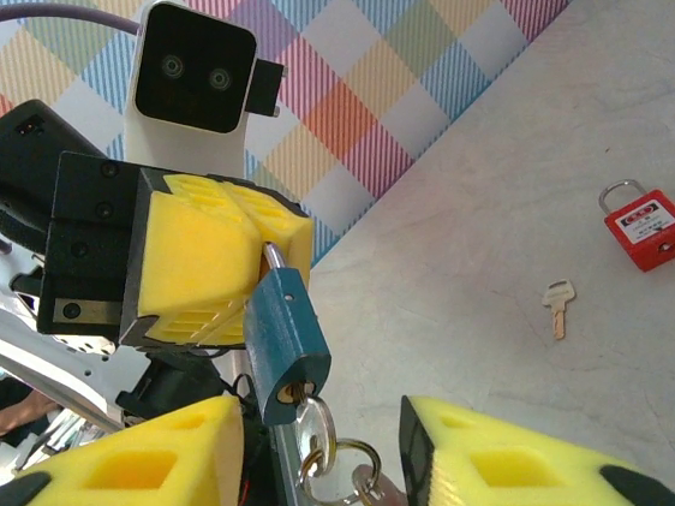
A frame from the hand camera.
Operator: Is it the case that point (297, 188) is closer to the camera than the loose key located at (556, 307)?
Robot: No
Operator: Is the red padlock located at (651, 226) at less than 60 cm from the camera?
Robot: Yes
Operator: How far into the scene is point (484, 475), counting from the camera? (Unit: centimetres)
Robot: 7.2 cm
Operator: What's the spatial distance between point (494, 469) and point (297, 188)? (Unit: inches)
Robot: 26.9 in
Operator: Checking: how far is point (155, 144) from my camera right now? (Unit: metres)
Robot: 0.180 m
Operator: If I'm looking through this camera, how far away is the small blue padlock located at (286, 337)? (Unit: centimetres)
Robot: 9.2 cm
